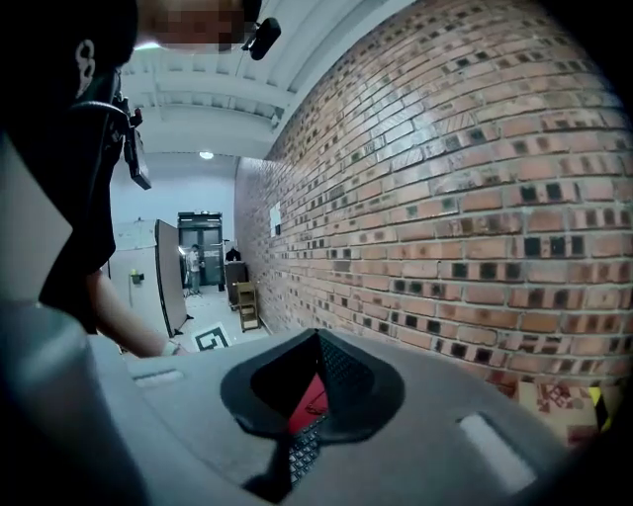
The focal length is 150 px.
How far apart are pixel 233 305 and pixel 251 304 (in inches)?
33.94

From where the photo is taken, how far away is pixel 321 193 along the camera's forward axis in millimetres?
811

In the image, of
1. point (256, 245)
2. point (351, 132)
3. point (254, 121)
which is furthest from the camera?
point (256, 245)

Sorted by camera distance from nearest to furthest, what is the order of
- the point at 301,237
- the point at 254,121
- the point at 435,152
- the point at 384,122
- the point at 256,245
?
the point at 435,152 < the point at 384,122 < the point at 301,237 < the point at 254,121 < the point at 256,245

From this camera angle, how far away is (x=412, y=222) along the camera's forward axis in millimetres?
425

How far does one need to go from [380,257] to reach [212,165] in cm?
701.1

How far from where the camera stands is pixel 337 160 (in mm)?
685

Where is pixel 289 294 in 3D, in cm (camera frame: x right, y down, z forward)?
(-24.5, 34.6, 125.4)

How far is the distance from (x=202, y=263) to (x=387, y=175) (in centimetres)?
623.2

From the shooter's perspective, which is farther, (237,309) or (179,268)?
(237,309)

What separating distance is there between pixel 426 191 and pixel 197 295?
5.26 m

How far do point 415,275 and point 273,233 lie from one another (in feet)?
4.47

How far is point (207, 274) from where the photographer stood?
15.744ft

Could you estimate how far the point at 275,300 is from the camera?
1.60 m

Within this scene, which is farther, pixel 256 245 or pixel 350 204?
pixel 256 245

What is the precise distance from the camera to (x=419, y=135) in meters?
0.35

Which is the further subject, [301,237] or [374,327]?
[301,237]

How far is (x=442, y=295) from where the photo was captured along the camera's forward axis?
35.5cm

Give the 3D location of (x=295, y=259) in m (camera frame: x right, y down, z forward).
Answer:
(-0.171, 0.041, 1.124)

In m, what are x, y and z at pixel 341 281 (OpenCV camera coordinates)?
(0.117, 0.133, 0.717)

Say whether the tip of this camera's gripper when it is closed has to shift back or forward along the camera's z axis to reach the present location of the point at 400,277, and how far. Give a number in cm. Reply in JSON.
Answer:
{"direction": "forward", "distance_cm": 36.6}

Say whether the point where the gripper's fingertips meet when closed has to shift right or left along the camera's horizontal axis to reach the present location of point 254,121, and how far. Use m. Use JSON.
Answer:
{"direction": "left", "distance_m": 0.755}

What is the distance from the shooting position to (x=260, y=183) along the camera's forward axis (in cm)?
195.1

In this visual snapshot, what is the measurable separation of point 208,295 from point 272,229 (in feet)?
12.98

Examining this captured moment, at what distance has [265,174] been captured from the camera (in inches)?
68.37

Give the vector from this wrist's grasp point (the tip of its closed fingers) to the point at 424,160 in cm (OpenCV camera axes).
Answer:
(34.1, -34.5, 25.7)

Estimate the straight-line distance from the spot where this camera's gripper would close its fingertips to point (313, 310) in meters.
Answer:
0.91
